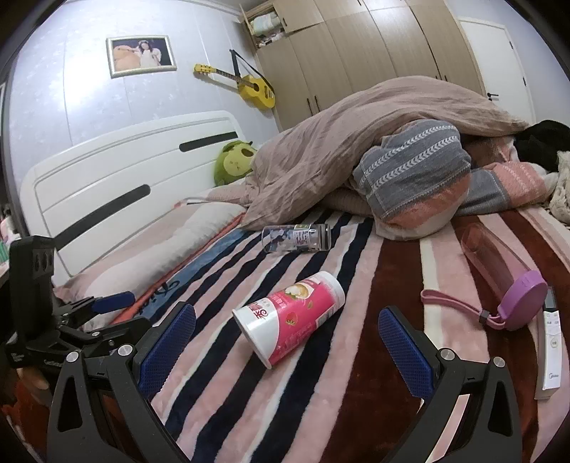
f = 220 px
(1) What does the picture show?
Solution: A gripper with dark blue pads is over a striped bed with a few items lying on it, near a white headboard, rumpled bedding and wardrobes.
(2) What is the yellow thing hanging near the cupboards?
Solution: A small toy guitar or ukulele
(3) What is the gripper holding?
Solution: Nothing
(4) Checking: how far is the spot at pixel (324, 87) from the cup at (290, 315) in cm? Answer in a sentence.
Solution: That's roughly 211 centimeters.
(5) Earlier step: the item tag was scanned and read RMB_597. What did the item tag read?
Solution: The item tag read RMB_597.
